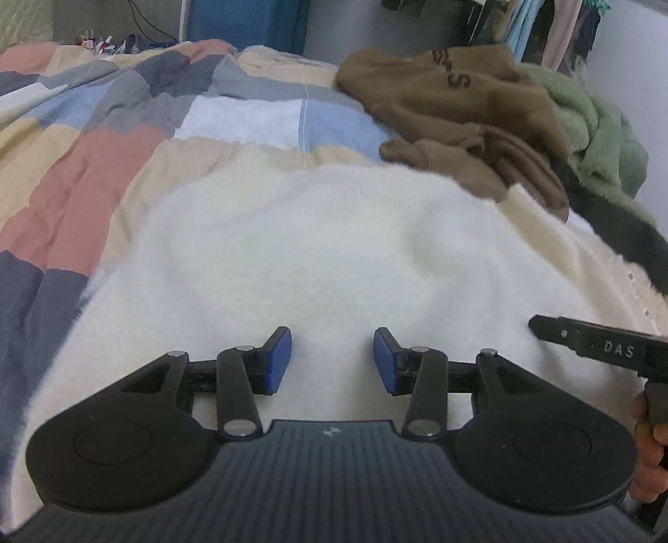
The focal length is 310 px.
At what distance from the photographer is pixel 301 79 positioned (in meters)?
0.61

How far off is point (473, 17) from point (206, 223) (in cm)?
172.0

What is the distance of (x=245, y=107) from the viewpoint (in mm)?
463

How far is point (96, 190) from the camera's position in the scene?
255 mm

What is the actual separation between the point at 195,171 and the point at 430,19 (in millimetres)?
2269

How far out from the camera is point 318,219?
0.770 feet

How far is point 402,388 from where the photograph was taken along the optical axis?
101 mm

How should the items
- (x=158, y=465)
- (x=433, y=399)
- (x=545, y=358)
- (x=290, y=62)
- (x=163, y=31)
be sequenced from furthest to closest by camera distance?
(x=163, y=31) > (x=290, y=62) > (x=545, y=358) > (x=433, y=399) > (x=158, y=465)

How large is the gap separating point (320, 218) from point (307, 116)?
300 millimetres

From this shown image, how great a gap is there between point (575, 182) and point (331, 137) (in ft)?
1.67

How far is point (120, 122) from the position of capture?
1.164 ft

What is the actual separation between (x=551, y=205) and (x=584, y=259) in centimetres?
13.2

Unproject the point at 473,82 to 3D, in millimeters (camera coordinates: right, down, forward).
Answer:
(243, -308, 434)

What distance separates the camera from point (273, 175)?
0.28 meters

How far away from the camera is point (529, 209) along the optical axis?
1.087 feet

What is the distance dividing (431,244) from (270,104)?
1.306 feet

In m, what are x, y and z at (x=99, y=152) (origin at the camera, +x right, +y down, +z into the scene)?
(-0.304, -0.140, 0.301)

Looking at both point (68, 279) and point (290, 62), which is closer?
point (68, 279)

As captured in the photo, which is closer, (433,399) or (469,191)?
(433,399)

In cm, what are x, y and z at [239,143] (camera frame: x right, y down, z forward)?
(-12.3, -15.2, 37.5)

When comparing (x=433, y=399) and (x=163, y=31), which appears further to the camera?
(x=163, y=31)

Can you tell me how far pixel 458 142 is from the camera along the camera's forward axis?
42.7cm

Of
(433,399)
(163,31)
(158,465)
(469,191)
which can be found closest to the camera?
(158,465)
